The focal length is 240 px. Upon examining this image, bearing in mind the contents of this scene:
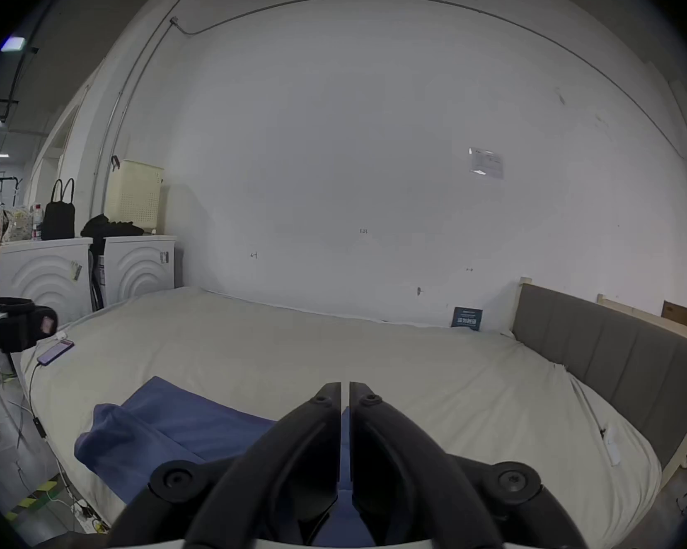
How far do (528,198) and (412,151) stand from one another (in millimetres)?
756

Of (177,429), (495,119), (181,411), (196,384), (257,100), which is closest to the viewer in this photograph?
(177,429)

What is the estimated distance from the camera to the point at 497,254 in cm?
114.5

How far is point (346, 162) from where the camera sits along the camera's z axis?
4.056 ft

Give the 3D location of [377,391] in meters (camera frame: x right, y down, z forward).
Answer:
(0.088, 0.304, 0.557)

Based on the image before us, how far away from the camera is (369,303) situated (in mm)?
1285

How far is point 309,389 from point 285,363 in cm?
14.7

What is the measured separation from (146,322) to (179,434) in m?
0.64

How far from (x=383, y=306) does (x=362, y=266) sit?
9.85 inches

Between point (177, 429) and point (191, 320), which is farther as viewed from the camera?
point (191, 320)

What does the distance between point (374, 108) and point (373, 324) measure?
4.063 ft

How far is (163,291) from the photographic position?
112.6cm

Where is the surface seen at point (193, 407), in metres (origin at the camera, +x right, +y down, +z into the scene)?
(-0.325, 0.281, 0.385)

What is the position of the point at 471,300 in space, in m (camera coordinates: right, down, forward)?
(0.720, 0.140, 1.194)

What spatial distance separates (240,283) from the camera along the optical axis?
4.604 ft

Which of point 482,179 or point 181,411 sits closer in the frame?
point 181,411

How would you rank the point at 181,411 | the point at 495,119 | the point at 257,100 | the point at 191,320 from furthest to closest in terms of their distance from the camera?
1. the point at 257,100
2. the point at 495,119
3. the point at 191,320
4. the point at 181,411

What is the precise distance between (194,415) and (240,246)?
1173 mm

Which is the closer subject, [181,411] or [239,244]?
[181,411]

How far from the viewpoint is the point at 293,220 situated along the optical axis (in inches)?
51.73

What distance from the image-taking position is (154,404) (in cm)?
34.9

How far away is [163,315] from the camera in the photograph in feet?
2.67

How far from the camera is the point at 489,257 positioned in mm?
1156
